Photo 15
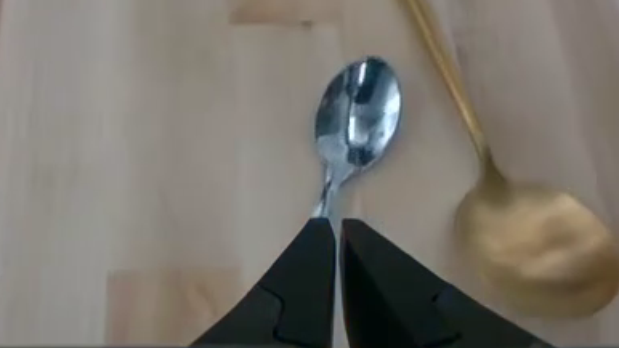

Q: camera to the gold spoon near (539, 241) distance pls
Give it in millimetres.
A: approx. 169 millimeters
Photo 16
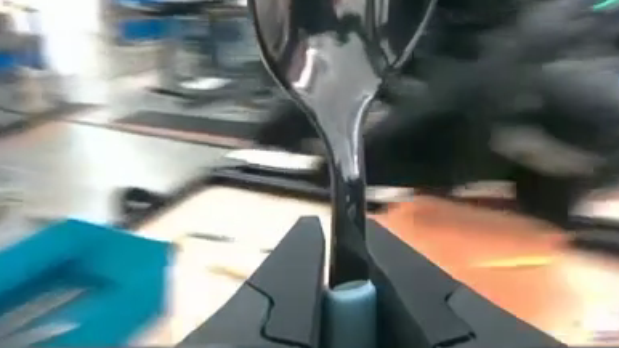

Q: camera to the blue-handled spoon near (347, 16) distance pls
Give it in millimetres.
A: approx. 108 millimeters
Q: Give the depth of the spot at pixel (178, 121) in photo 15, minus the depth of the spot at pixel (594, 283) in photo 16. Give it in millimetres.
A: -419 millimeters
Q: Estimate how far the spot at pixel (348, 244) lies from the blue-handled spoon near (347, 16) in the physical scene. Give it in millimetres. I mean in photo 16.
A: approx. 47 millimeters
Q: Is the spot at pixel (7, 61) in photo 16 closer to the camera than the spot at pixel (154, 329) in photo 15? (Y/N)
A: N
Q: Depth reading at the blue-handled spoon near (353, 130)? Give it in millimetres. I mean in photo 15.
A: approx. 182 millimeters
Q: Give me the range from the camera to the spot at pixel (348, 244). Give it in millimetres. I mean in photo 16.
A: approx. 94 millimeters
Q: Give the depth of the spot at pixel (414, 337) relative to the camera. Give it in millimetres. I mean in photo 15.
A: approx. 63 millimeters
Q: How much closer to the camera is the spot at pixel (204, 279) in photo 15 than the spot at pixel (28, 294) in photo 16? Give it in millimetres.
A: 421 millimeters
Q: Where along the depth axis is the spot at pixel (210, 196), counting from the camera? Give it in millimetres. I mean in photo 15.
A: approx. 180 millimeters
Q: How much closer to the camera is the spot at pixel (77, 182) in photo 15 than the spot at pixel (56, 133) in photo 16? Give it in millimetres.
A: 3869 millimeters
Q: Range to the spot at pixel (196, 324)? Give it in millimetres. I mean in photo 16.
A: approx. 547 millimeters
